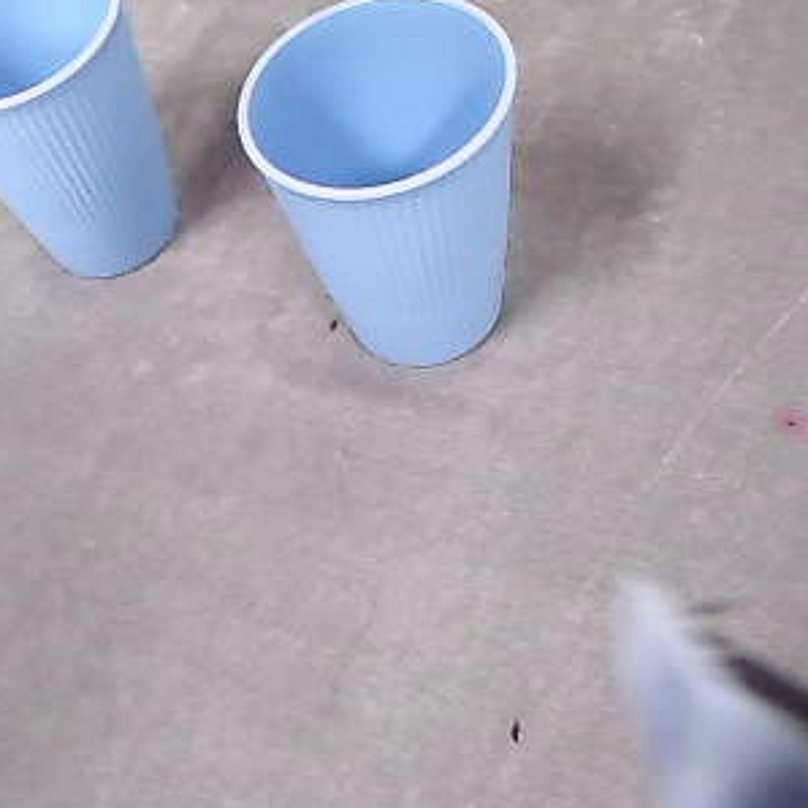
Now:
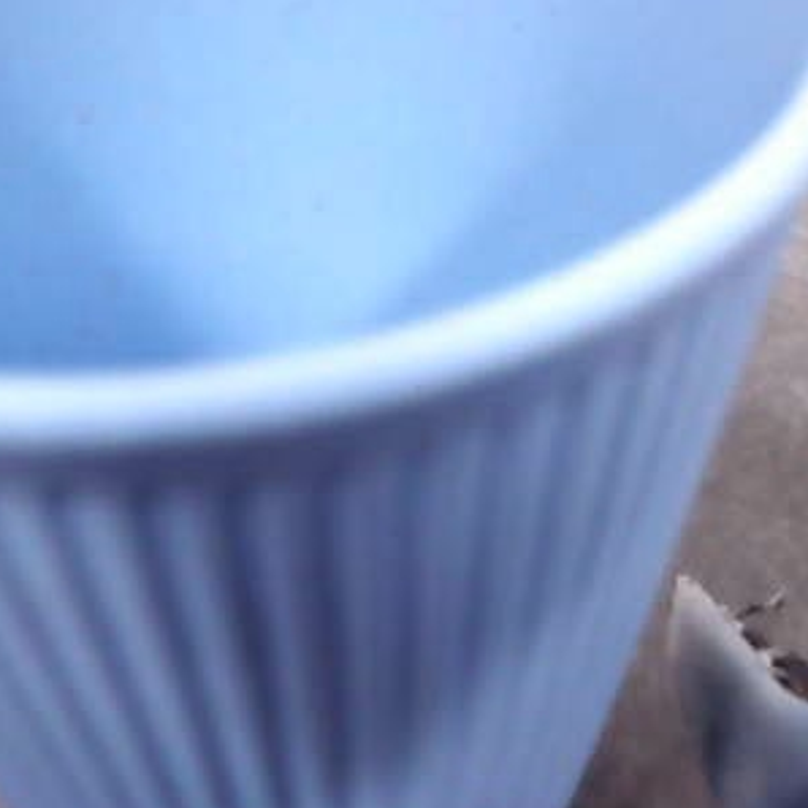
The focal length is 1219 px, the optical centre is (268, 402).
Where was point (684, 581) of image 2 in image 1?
[556, 213]
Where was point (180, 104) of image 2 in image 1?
[361, 85]
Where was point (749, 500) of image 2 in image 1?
[586, 179]
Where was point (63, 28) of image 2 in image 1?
[328, 73]
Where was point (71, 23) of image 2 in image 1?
[330, 71]
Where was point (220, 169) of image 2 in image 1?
[374, 100]
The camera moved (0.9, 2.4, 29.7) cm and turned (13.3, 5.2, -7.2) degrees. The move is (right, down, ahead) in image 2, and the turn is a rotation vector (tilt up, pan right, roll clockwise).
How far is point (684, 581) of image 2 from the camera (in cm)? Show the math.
Same point in image 1: (556, 213)
Lens distortion: small
Corrected for the turn = (556, 213) rotated by (-13.3, -5.2, 7.2) degrees = (443, 528)
Disparity in x = 443 - 684 = -241 px
Pixels from centre = 443 - 268 = 175 px
Depth = (focal length * move right - pixels from centre * move ahead) / disparity = (1219 * 0.9 - 175 * 29.7) / (-241) = (1097.1 - 5197.5) / (-241) = -4100.4 / (-241) = 17.0 cm
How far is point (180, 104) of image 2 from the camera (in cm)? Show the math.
Same point in image 1: (361, 85)
Lens distortion: small
Corrected for the turn = (361, 85) rotated by (-13.3, -5.2, 7.2) degrees = (269, 382)
Disparity in y = 382 - 104 = 278 px
Pixels from centre = 382 - 402 = -20 px
Depth = (focal length * move down - pixels from centre * move ahead) / disparity = (1219 * 2.4 - (-20) * 29.7) / 278 = (2925.6 - (-594)) / 278 = 3519.6 / 278 = 12.7 cm
